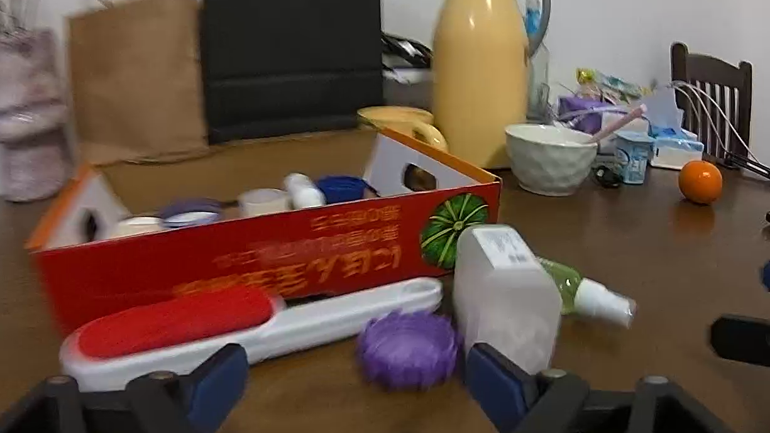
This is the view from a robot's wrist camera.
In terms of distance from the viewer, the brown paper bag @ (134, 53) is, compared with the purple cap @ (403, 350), farther.
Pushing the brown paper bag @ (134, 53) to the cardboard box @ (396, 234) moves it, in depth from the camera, closer
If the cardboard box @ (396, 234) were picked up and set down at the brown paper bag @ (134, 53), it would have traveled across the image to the left.
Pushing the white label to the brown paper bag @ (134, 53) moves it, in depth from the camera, farther
